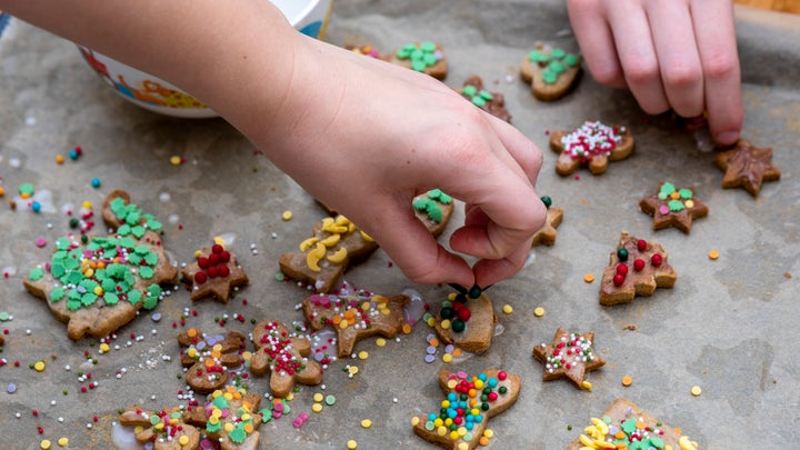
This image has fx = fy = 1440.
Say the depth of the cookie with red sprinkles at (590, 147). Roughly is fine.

55 cm

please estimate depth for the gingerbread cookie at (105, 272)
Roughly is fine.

53 cm

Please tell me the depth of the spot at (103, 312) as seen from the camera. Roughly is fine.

52 cm

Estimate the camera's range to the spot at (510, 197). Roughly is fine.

45 cm

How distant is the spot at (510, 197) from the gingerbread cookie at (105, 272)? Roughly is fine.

16 cm

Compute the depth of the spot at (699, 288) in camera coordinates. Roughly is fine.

52 cm

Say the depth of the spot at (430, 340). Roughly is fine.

51 cm

